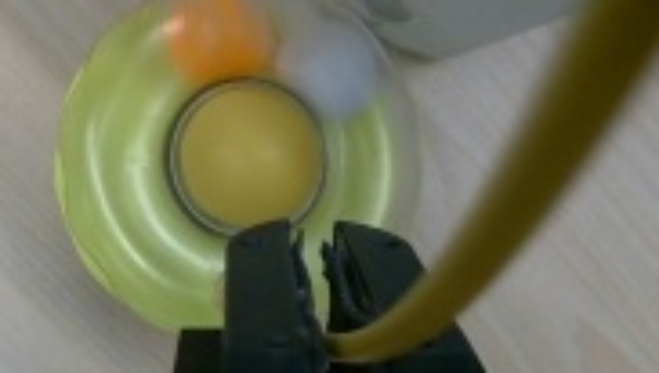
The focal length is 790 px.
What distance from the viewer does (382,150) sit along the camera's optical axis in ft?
0.641

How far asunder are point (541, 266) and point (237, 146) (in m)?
0.126

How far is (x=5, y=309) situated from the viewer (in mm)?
216

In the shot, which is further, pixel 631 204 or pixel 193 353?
pixel 631 204

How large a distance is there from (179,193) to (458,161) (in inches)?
4.17

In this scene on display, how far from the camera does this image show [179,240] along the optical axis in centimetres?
17.8

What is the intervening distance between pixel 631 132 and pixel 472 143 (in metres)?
0.056

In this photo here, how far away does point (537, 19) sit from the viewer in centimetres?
18.9

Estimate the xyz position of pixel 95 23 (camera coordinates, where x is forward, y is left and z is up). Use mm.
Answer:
(223, 67, 47)

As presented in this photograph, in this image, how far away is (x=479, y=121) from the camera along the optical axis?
0.838 ft

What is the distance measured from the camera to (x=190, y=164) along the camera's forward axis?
6.96 inches

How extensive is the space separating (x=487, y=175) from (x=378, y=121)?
0.071 metres

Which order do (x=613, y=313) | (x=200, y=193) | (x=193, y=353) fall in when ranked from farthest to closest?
(x=613, y=313) → (x=200, y=193) → (x=193, y=353)

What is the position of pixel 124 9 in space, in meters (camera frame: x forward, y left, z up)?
(0.225, 0.059, 0.051)

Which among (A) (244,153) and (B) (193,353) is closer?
(B) (193,353)

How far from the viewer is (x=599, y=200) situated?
266 millimetres

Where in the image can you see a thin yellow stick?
(563, 77)

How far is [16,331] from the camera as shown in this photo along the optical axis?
217 millimetres
